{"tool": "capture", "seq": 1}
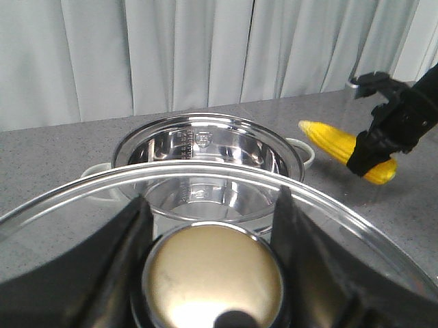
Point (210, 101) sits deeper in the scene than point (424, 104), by 0.437 meters.
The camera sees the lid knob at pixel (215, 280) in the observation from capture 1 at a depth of 0.090 meters.
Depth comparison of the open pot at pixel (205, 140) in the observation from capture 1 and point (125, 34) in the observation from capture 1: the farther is point (125, 34) in the observation from capture 1.
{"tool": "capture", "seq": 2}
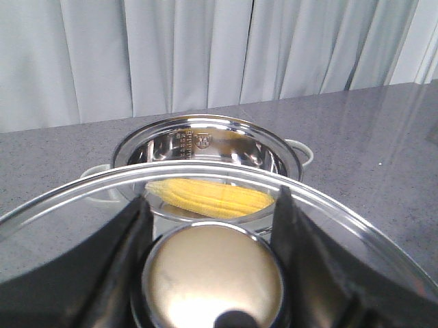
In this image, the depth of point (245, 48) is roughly 0.812 meters.
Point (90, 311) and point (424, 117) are 1.010 meters apart.
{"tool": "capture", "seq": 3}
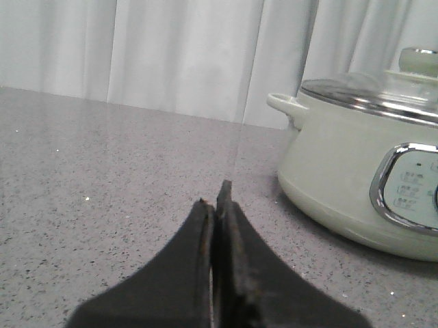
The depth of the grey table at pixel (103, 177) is 0.399 meters.
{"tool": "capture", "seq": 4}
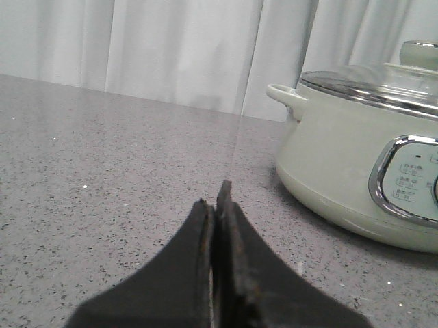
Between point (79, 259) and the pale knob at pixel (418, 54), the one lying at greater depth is the pale knob at pixel (418, 54).
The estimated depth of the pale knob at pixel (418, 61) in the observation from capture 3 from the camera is 0.351 meters.
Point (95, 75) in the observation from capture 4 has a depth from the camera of 0.756 meters.
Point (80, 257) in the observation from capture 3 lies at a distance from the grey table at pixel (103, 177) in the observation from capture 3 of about 0.152 meters.
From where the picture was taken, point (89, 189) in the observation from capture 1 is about 0.180 meters away.
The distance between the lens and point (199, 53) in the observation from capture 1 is 0.775 meters.
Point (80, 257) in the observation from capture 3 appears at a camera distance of 0.258 meters.
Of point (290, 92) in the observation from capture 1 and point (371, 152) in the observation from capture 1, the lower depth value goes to point (371, 152) in the observation from capture 1.
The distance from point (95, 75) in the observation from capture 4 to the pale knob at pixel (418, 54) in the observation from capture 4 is 0.635 meters.
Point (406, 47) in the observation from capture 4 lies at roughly 0.359 meters from the camera.
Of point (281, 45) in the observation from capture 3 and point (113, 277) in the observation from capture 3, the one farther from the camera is point (281, 45) in the observation from capture 3.
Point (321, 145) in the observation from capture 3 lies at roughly 0.330 meters from the camera.
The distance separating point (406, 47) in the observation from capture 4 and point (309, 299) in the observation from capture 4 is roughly 0.376 meters.
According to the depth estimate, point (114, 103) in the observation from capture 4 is 0.697 meters from the camera.
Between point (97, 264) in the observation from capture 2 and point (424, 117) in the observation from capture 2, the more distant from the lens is point (424, 117) in the observation from capture 2.
